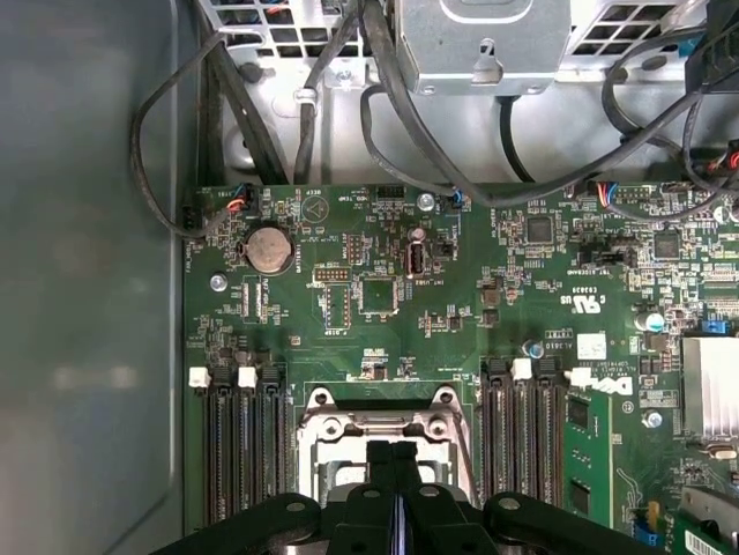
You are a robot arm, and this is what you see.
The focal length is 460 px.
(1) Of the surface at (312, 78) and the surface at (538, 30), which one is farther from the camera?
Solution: the surface at (312, 78)
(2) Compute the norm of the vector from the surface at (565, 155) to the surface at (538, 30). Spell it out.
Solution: eleven centimetres
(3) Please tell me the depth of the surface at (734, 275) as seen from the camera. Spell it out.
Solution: twenty-one centimetres
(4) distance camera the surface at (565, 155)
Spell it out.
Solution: twenty-two centimetres
